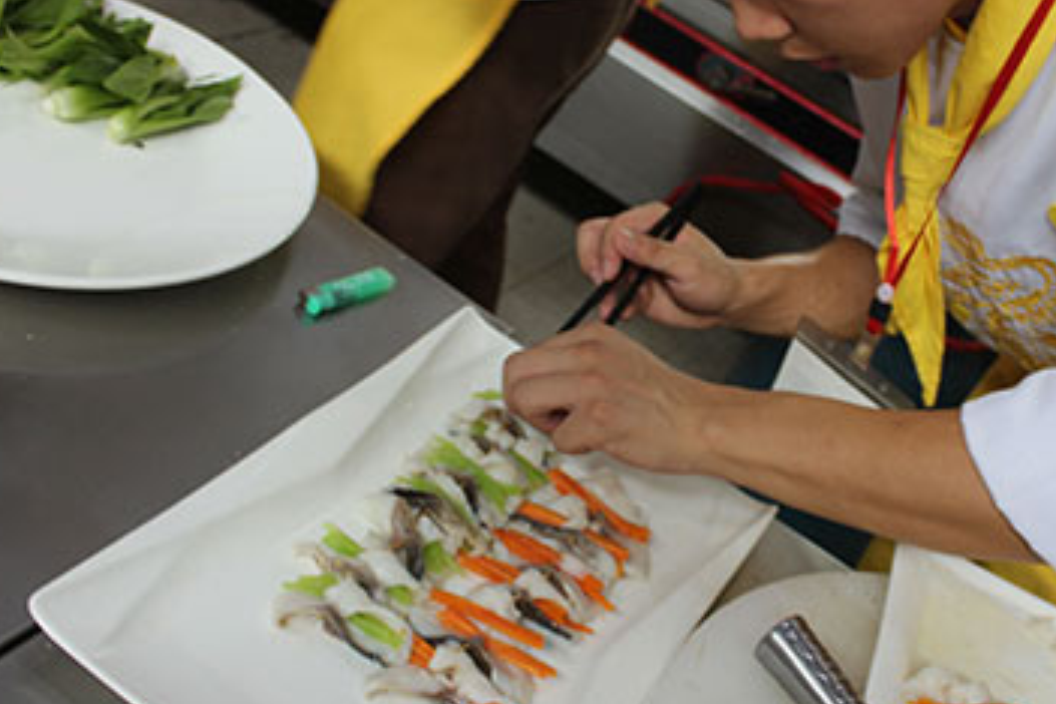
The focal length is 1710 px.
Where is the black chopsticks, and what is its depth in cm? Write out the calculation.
Position in the image: (630, 269)
Edge pixels: (561, 332), (699, 185)
Size in pixels = sqrt((699 - 561)^2 + (332 - 185)^2) = 202 px
Real size: about 15.2 cm
Distance = focal length * real size / size in pixels = 1710 * 15.2 / 202 = 128.7 cm
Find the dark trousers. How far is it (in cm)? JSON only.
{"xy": [491, 136], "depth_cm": 149.7}
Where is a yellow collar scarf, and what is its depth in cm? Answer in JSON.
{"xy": [994, 55], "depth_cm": 110.5}
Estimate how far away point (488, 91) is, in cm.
148.1
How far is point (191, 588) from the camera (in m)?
0.928
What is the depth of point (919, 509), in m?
1.008
